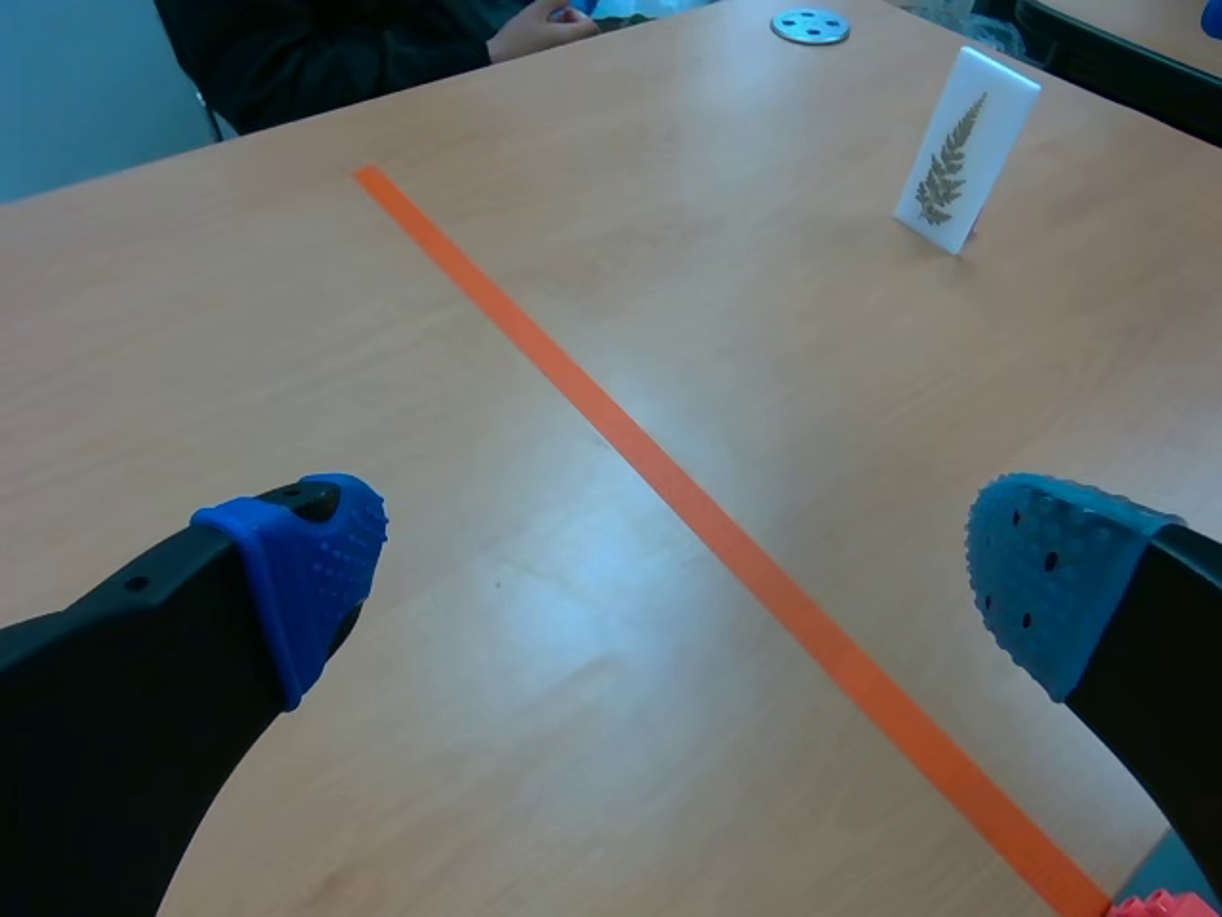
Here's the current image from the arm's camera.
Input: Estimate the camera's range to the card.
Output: The camera's distance to the card comes out to 469 mm.
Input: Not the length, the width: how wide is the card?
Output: From the image, the width of the card is estimated at 55 mm.
